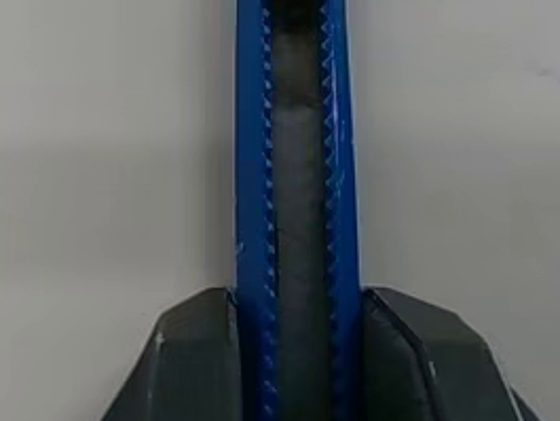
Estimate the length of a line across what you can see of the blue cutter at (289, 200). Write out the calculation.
Physical size ~ 1.4 cm
Opposite edges: (235, 202), (355, 199)
Size in pixels = sqrt((355 - 235)**2 + (202 - 199)**2) = 120 px
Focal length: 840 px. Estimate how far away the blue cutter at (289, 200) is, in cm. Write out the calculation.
Depth = focal length * physical size / size in pixels = 840 * 1.4 / 120 = 9.8 cm
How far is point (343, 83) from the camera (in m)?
0.101
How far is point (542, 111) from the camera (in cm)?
10.6
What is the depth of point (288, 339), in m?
0.092
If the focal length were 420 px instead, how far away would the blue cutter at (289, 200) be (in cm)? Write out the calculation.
Depth = focal length * physical size / size in pixels = 420 * 1.4 / 120 = 4.9 cm
